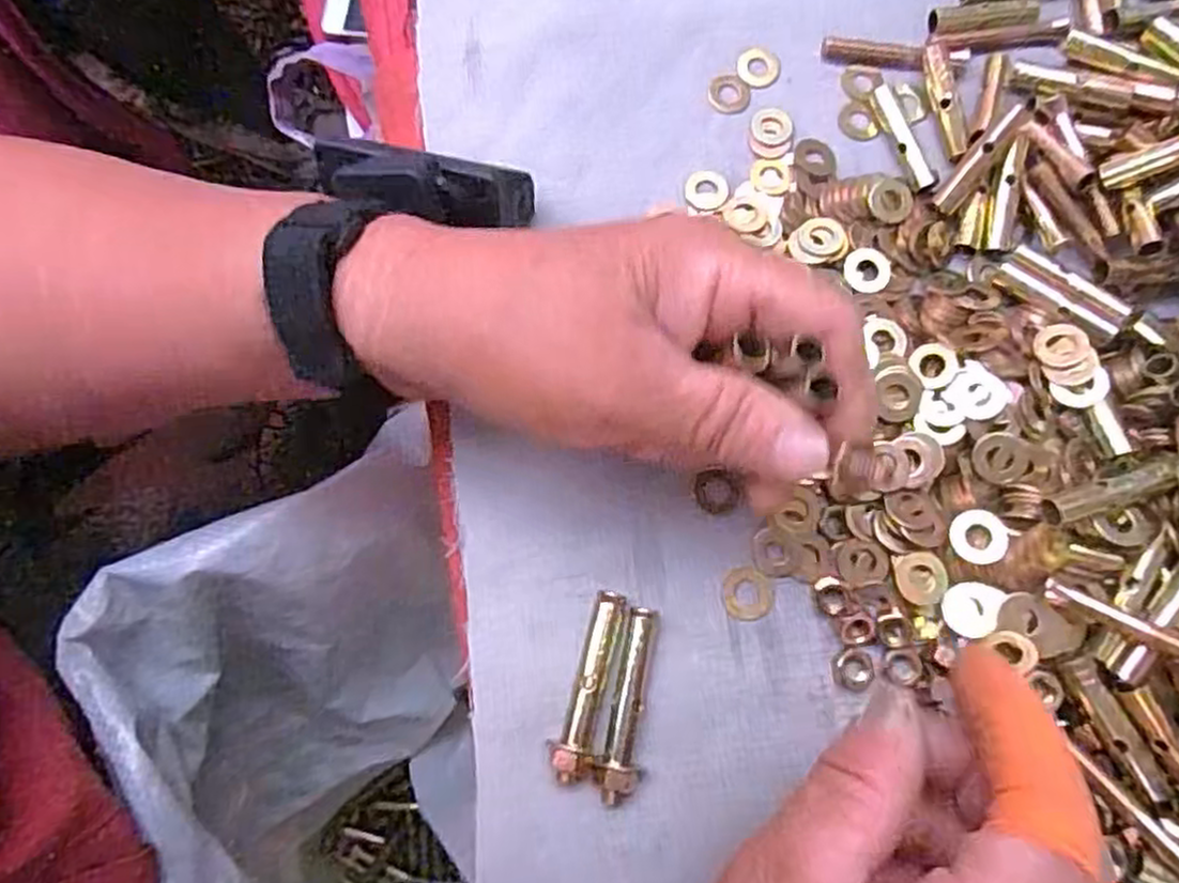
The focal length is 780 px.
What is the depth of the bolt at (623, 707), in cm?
24.1
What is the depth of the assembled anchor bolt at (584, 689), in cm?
24.2
